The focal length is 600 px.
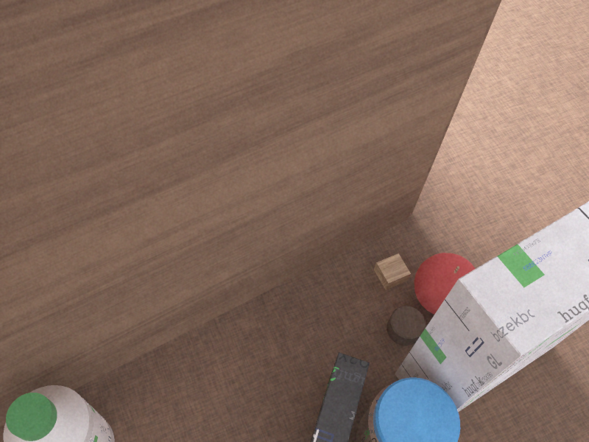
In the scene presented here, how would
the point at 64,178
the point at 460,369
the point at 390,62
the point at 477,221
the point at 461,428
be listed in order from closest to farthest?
the point at 64,178 → the point at 390,62 → the point at 460,369 → the point at 461,428 → the point at 477,221

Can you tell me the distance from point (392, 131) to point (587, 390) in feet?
1.048

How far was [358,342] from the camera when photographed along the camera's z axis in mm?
579

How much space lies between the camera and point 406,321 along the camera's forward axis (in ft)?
1.864

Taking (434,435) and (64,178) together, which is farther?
(434,435)

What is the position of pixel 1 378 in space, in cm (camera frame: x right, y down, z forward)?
(-22.3, 12.0, 45.5)

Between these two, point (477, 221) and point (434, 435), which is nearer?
point (434, 435)

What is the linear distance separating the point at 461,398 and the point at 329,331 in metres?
0.159

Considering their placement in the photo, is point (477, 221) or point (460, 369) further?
point (477, 221)

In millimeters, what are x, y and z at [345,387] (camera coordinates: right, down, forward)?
(41, 134, 482)

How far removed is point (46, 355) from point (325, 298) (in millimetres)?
263

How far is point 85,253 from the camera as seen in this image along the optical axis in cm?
38.4

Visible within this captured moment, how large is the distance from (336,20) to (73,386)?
39.9cm

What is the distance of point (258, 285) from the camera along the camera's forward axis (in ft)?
1.895

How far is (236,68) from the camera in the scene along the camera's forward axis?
0.321 metres

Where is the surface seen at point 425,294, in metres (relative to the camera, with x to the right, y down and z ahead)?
(0.124, 0.069, 0.564)

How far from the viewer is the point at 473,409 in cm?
55.2

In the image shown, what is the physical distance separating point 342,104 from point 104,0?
192 millimetres

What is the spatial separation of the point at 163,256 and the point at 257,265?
11.9 cm

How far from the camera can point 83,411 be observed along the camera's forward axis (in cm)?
44.5

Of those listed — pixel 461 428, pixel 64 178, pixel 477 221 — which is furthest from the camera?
pixel 477 221

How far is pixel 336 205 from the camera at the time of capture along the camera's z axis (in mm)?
527

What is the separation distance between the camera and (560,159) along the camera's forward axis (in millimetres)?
704
